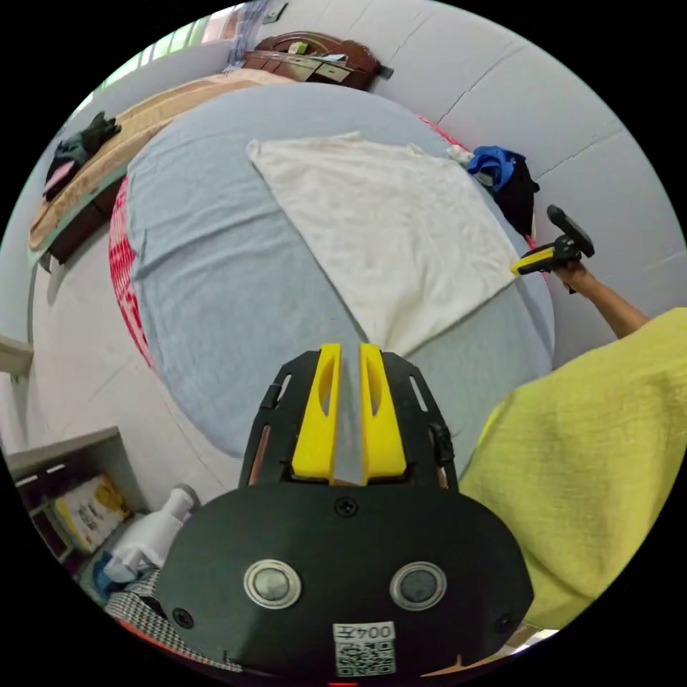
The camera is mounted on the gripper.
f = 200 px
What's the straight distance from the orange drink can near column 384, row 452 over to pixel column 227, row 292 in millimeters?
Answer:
I don't see the orange drink can anywhere in the frame.
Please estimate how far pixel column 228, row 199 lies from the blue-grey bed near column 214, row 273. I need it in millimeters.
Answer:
Straight line: 126 millimetres.
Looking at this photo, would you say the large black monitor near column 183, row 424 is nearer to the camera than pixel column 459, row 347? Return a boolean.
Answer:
I can't spot any large black monitor.
